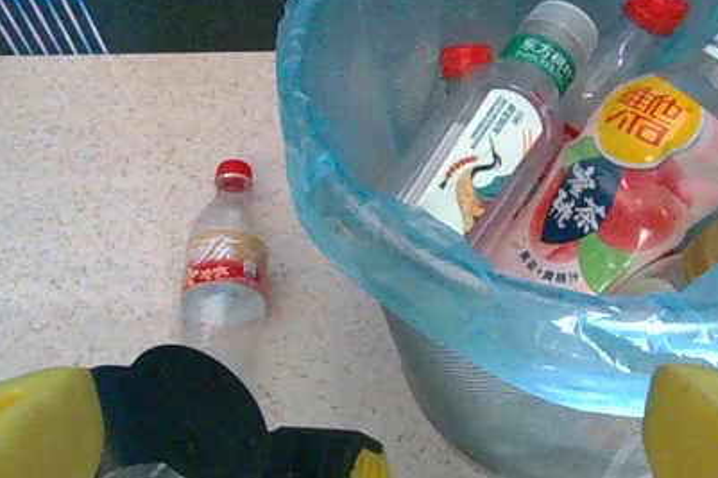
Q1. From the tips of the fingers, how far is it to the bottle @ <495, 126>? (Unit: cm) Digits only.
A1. 25.2

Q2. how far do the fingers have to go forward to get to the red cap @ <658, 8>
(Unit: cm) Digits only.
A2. 29.7

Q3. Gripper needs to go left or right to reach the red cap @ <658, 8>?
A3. right

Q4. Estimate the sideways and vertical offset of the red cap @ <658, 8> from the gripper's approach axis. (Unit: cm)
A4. right 15.5, then down 2.8

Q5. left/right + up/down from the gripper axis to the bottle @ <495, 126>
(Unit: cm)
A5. right 6.1, then down 6.9

